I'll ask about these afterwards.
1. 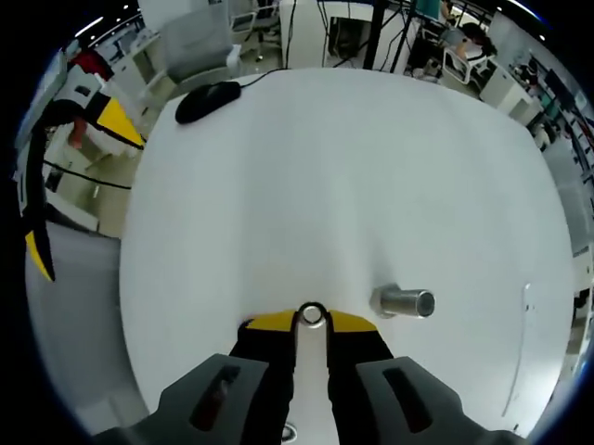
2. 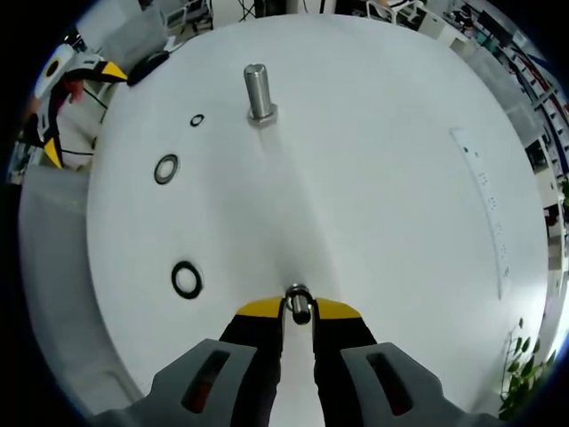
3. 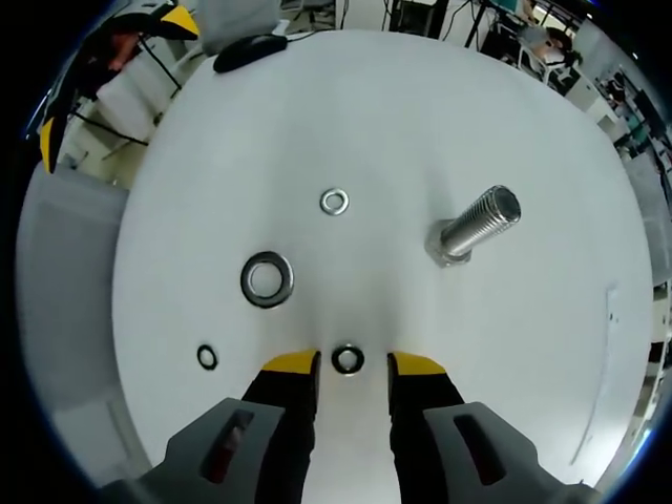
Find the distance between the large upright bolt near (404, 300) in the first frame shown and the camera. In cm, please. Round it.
11 cm.
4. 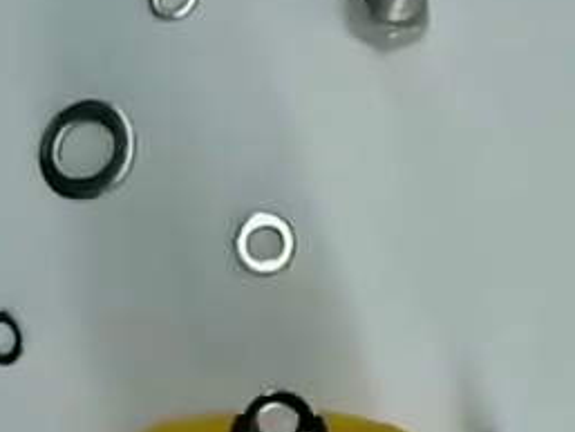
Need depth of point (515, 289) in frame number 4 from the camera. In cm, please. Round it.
15 cm.
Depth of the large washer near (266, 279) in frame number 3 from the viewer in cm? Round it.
13 cm.
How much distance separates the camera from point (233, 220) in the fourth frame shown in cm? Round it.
15 cm.
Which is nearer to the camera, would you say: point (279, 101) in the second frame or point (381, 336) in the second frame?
Point (381, 336) in the second frame.
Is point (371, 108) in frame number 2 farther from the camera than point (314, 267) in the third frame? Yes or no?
Yes.
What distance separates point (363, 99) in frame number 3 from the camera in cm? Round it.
17 cm.
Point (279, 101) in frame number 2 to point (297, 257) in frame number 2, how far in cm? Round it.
17 cm.
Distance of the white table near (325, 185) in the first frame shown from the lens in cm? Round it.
19 cm.
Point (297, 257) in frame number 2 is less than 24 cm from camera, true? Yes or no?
Yes.
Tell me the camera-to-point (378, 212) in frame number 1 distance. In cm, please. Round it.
18 cm.
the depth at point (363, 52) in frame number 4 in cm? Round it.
16 cm.
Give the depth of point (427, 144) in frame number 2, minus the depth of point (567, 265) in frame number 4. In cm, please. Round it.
3 cm.
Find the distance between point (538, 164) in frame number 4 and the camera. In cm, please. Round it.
16 cm.
